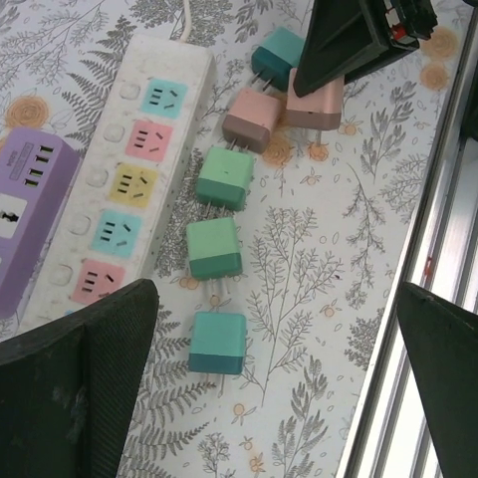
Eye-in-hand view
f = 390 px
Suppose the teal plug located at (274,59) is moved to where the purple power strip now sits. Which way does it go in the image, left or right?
left
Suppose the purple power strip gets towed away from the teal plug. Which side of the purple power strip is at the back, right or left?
right
